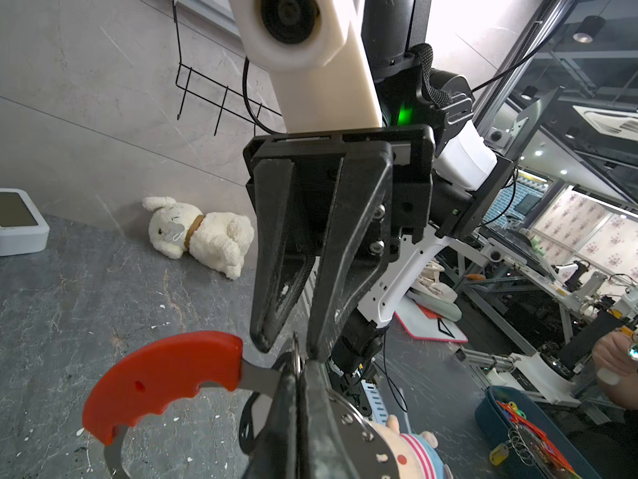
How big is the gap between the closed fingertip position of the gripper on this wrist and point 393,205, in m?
0.086

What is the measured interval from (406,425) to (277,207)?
59.4 centimetres

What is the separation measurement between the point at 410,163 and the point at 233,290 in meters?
0.574

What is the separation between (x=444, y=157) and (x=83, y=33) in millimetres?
651

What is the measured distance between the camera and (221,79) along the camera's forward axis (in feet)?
1.801

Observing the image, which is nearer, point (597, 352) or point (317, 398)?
point (317, 398)

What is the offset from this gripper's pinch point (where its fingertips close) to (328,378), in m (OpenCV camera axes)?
(0.024, 0.203, 0.433)

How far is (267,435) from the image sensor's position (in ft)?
0.219

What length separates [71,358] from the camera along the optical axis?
357 millimetres

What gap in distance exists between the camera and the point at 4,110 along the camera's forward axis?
1.542 ft

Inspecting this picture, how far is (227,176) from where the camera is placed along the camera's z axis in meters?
0.652

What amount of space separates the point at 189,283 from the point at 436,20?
2.550 ft

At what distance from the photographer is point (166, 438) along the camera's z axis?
34.4cm

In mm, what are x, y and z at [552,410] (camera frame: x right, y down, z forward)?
(691, 475, 870)

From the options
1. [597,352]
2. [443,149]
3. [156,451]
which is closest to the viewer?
[443,149]

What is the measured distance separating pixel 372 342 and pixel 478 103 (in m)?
0.646

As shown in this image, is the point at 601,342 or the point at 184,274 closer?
the point at 184,274

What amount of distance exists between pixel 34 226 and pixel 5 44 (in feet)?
1.022

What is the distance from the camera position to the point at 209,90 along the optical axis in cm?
55.2

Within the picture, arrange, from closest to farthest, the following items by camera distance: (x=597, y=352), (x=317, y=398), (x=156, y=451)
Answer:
(x=317, y=398)
(x=156, y=451)
(x=597, y=352)

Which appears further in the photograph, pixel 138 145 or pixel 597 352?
pixel 597 352

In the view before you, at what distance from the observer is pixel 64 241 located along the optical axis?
499mm

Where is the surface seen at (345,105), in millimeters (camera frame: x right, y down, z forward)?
(12, -57, 120)

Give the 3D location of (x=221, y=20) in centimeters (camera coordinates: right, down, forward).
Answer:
(-18.7, -38.9, 48.2)

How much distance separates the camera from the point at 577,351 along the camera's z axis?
2.952 ft

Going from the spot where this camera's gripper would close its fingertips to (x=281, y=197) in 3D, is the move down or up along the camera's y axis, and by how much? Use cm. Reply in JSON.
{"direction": "up", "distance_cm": 6.4}

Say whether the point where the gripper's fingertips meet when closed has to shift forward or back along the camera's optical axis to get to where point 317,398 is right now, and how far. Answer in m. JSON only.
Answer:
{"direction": "back", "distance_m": 0.019}
